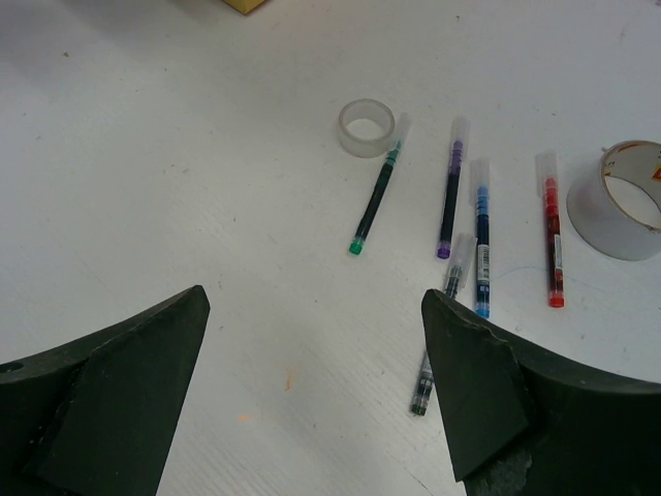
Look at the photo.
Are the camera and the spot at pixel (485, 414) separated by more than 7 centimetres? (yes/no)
yes
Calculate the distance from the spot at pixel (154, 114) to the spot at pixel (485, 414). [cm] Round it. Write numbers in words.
thirty-nine centimetres
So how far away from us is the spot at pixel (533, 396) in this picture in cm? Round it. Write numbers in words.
seven centimetres
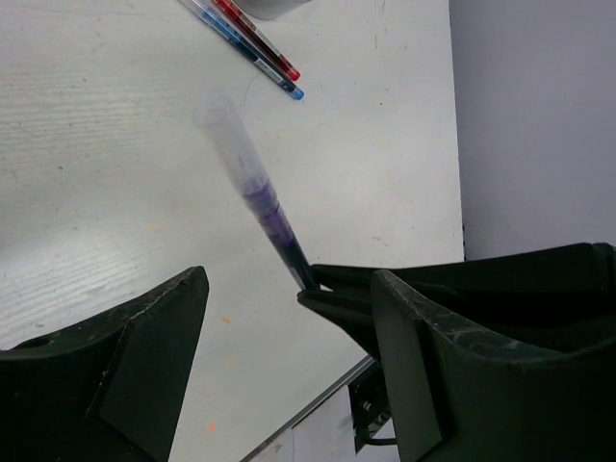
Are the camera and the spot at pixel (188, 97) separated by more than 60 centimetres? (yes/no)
no
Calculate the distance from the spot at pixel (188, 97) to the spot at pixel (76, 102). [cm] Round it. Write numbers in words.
eight centimetres
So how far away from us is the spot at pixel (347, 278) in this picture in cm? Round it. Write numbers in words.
eighteen centimetres
